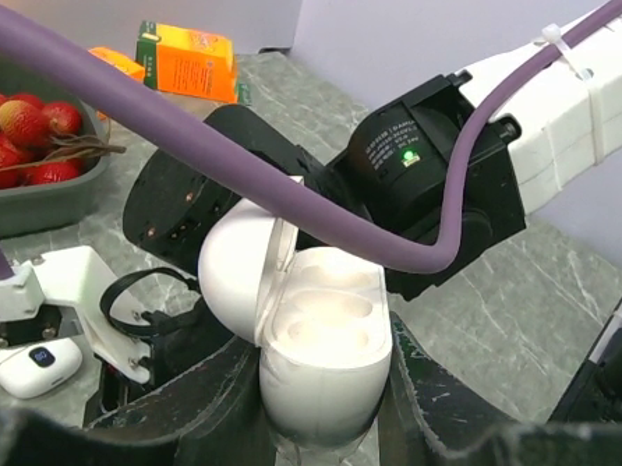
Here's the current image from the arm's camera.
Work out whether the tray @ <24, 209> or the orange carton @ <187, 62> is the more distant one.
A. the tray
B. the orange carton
B.

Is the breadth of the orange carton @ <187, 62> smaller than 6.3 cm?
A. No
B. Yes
A.

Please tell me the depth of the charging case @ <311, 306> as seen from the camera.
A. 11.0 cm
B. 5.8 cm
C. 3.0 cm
A.

